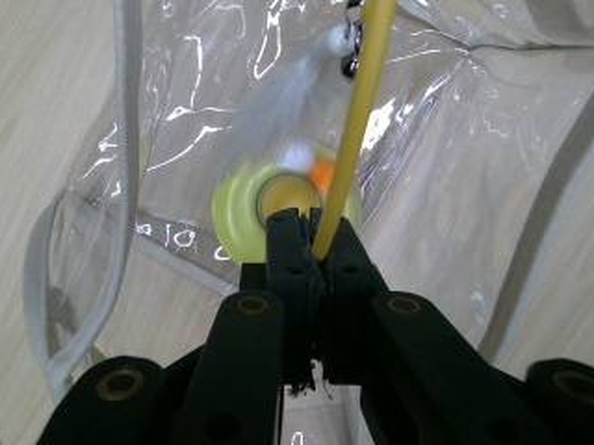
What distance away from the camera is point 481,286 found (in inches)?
12.22

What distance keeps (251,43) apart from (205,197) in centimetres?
11.6

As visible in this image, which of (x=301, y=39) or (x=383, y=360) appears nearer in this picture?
(x=383, y=360)

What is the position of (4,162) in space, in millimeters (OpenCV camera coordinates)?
(-220, -45, 286)

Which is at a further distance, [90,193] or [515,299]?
[90,193]

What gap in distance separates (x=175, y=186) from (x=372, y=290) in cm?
23.7

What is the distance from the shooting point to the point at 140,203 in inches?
11.49

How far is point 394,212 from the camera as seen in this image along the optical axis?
30.2cm

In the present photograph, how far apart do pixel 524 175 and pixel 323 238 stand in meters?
0.263

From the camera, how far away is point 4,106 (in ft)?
0.928

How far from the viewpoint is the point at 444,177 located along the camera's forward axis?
302mm

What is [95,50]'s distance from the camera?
283 millimetres

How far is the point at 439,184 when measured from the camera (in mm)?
302

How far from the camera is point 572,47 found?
297 mm

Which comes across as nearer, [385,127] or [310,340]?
[310,340]

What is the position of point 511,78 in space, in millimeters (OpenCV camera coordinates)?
(153, -103, 298)

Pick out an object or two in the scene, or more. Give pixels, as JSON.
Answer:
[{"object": "thin yellow stick", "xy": [353, 119]}]

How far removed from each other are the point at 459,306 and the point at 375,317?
0.265 m
